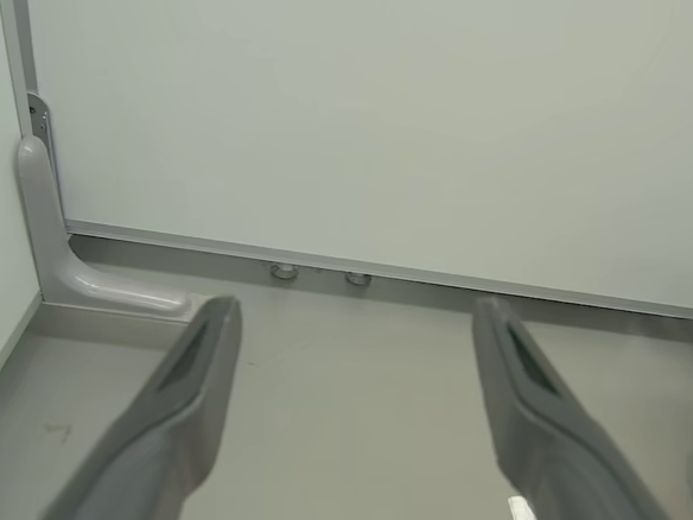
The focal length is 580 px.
Which sits in front relative to the camera, the spot at 597,240 or the spot at 605,115?
The spot at 605,115.
Tell me the distance from the viewpoint to the spot at 380,49. Report lengths in centimeters.
Roughly 60.5 cm.
In the actual world, the spot at 185,81 is how far from the spot at 116,381, in centimeters?
Roughly 34.0 cm.
what is distance of the spot at 185,81 to the camera
Report lengths in centimeters.
Roughly 61.8 cm.
Is the spot at 347,246 farther from the camera than the spot at 504,74, or is it the other way around?
The spot at 347,246.
